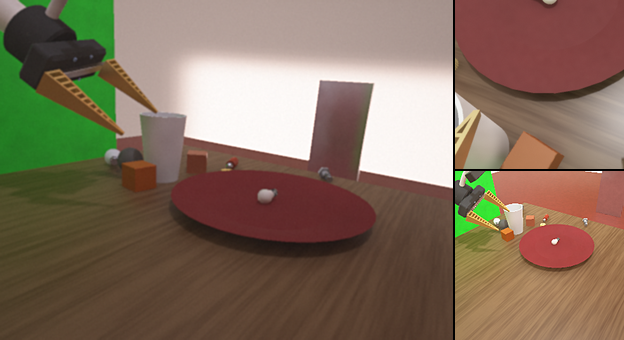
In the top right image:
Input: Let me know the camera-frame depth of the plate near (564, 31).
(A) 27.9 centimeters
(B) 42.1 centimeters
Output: (A) 27.9 centimeters
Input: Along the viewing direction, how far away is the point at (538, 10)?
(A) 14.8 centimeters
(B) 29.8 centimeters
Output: (B) 29.8 centimeters
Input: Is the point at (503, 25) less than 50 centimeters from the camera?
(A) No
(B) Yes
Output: (B) Yes
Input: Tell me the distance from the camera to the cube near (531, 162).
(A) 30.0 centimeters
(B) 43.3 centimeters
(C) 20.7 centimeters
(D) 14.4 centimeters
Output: (C) 20.7 centimeters
